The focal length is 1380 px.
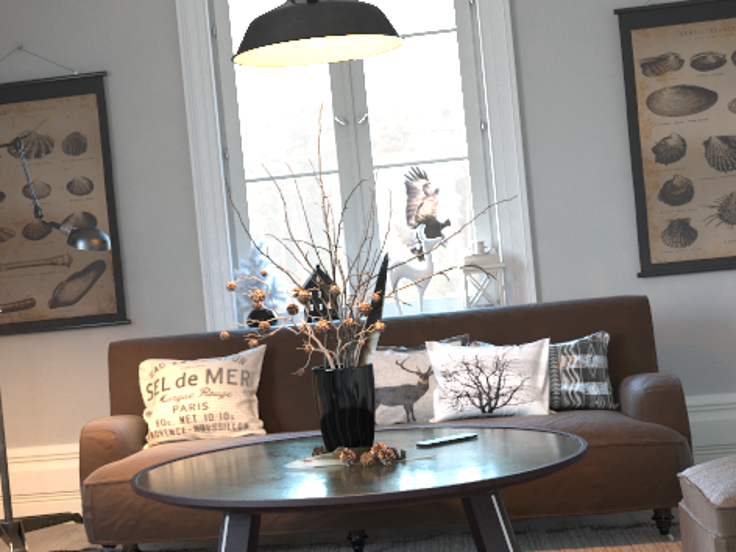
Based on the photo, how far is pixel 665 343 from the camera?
604cm

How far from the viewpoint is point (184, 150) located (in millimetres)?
6116

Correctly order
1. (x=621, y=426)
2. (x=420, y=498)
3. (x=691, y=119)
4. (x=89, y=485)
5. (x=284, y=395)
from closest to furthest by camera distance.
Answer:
(x=420, y=498)
(x=621, y=426)
(x=89, y=485)
(x=284, y=395)
(x=691, y=119)

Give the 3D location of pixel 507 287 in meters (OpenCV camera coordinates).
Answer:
(0.59, 0.05, 6.05)

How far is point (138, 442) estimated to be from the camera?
17.1 feet

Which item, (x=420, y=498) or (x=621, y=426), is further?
(x=621, y=426)

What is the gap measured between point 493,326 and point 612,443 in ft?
2.86

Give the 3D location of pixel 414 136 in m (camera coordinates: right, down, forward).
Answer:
(0.20, -0.61, 6.12)

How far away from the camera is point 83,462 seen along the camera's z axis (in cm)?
498

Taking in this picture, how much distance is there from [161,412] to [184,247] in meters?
1.07

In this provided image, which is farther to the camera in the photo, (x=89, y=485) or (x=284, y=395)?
(x=284, y=395)

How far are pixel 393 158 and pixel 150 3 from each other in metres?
1.28

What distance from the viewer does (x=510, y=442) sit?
4099 mm

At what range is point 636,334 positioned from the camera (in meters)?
5.42

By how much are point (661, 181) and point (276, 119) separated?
1.66m

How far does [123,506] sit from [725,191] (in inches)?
113

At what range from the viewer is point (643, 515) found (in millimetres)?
5348

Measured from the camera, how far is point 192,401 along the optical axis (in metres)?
5.26

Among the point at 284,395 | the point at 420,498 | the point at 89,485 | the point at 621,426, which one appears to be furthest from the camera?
the point at 284,395

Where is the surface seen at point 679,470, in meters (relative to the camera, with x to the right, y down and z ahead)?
(1.03, 0.65, 4.76)

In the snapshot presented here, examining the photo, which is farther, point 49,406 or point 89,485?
point 49,406

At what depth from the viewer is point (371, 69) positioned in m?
6.12

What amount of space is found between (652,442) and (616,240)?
147 cm
